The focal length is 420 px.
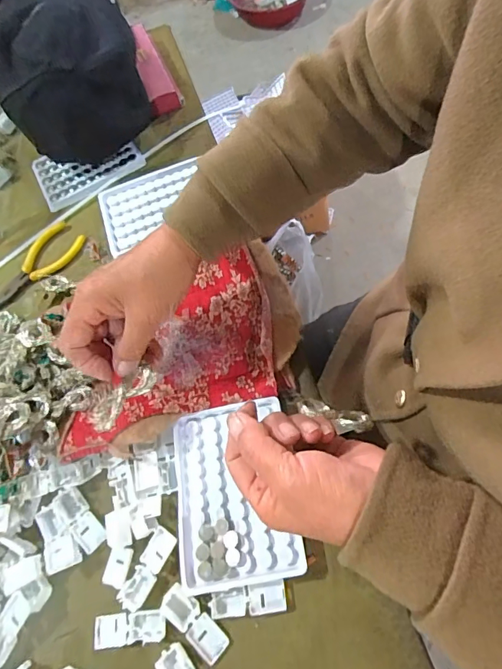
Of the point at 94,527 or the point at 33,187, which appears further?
the point at 33,187

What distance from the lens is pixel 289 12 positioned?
153.4 centimetres

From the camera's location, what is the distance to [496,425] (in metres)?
0.238

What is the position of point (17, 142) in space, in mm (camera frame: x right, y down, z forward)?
(-310, -258, 554)

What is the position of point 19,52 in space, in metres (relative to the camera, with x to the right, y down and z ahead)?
(-0.250, -0.307, 0.437)

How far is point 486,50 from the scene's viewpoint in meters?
0.182

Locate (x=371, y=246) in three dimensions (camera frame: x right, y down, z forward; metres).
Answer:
(0.351, -0.258, 1.174)

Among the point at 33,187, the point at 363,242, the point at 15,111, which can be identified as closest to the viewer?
the point at 15,111

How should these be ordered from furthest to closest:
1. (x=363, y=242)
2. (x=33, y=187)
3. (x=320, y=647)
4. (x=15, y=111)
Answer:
(x=363, y=242)
(x=33, y=187)
(x=15, y=111)
(x=320, y=647)

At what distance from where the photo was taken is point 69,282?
46.2 cm

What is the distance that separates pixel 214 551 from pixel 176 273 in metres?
0.210

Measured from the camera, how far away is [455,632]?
221 mm

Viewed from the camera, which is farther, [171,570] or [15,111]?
[15,111]

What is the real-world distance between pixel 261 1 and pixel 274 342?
1.812m

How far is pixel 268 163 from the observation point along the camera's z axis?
11.80 inches

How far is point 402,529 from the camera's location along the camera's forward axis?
0.764ft

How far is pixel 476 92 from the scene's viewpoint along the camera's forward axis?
0.194m

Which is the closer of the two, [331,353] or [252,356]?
[252,356]

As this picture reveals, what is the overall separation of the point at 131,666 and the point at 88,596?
0.058m

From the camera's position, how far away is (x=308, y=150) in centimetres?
30.5

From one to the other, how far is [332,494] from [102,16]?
59.2 centimetres

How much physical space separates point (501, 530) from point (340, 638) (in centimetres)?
16.0

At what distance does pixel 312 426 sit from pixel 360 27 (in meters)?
0.288
